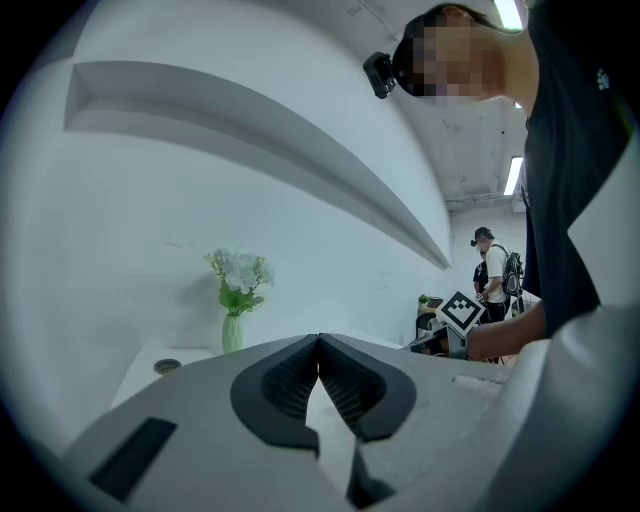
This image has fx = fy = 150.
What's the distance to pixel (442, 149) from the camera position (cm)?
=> I'd say 177.0 centimetres.
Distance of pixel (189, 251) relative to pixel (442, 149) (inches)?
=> About 129.3 inches.
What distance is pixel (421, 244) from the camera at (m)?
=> Somewhere near 1.637 metres.
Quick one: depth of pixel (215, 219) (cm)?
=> 37.9 centimetres or so.
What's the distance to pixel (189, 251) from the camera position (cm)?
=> It's 33.4 centimetres away.
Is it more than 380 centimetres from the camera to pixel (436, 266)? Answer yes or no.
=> No
